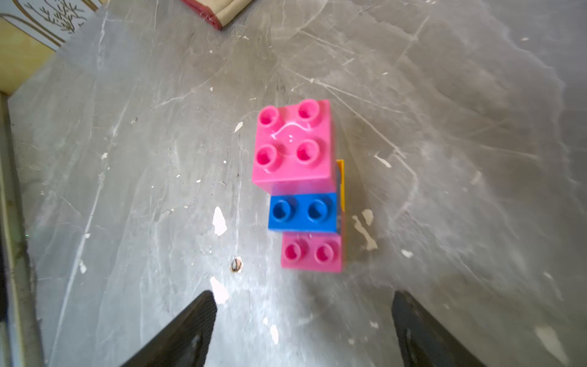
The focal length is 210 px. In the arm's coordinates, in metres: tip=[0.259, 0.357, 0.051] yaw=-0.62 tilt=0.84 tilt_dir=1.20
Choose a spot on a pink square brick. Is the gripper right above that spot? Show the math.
Pink square brick: at (294, 164)
Spot straight below the gripper: (318, 291)
Offset right in the picture ~ 0.007 m, ignoring height (the point only appears left of the landing spot because of the viewpoint)
Offset up in the picture ~ 0.048 m
Picture right, in the arm's axes = (cos(yaw), sin(yaw)) = (cos(-0.62), sin(-0.62)) = (0.814, -0.581)
Picture up, in the arm's axes = (-sin(yaw), cos(yaw)) = (0.581, 0.814)
Move = offset right * picture right + offset up * picture up = 0.007 * (0.814, -0.581) + 0.048 * (0.581, 0.814) = (0.034, 0.035) m
Goal = tip + move = (0.259, 0.357) + (0.034, 0.035) = (0.293, 0.392) m
Length of the move = sqrt(0.034**2 + 0.035**2) = 0.049 m
Lined up (within 0.02 m)? 0.049 >= 0.02, so no
